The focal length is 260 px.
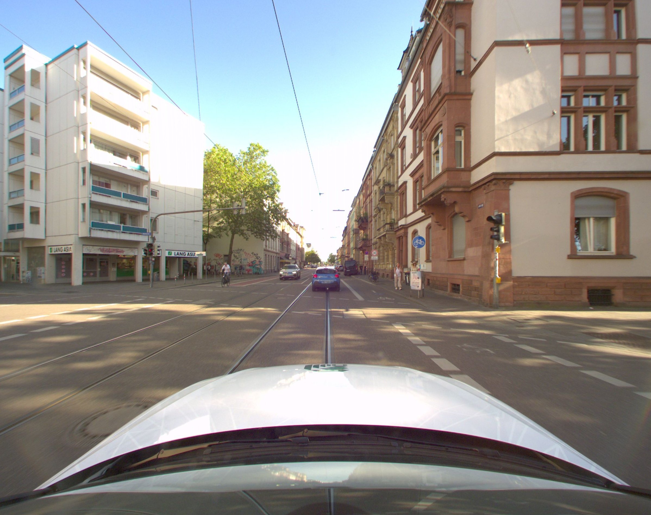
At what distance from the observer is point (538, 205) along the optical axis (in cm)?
990

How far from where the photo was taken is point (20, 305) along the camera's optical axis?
10441mm

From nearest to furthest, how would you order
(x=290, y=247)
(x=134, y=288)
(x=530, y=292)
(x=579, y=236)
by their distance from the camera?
(x=530, y=292)
(x=579, y=236)
(x=134, y=288)
(x=290, y=247)

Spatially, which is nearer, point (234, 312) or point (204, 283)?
point (234, 312)

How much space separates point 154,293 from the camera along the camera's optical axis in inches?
600

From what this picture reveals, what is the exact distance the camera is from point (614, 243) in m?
10.1

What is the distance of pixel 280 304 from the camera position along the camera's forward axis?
1024 cm

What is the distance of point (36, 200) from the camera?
21438 millimetres

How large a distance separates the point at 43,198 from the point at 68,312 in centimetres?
2140

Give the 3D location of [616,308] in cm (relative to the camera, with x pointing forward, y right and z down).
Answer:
(931, 1017, 175)

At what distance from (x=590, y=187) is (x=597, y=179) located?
12.6 inches

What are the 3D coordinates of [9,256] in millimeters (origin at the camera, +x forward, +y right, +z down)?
(22957, -27942, -96)

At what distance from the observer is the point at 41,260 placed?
22619 mm

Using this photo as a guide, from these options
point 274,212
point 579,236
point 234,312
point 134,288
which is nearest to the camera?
point 234,312

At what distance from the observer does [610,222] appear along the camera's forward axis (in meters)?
10.3

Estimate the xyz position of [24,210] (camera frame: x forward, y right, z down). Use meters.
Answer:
(23.03, -26.58, -4.09)

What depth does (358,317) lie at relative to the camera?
7.70 m

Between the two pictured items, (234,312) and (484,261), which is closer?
(234,312)

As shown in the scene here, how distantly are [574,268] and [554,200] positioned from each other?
2572 millimetres

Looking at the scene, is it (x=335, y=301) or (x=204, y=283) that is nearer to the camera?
(x=335, y=301)

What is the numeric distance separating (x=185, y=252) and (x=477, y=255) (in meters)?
28.4

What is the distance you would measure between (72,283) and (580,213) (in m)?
34.2

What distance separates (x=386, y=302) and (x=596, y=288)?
24.9 feet
